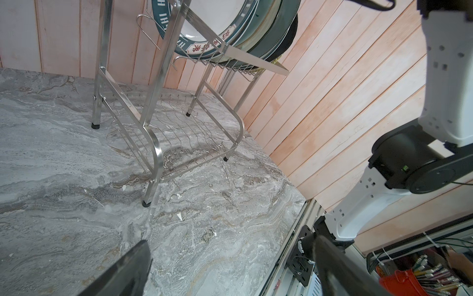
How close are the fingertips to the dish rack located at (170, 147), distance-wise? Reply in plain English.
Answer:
About 0.437 m from the dish rack.
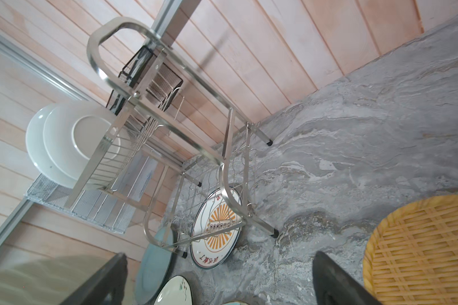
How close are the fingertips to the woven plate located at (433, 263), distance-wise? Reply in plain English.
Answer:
About 0.262 m from the woven plate.
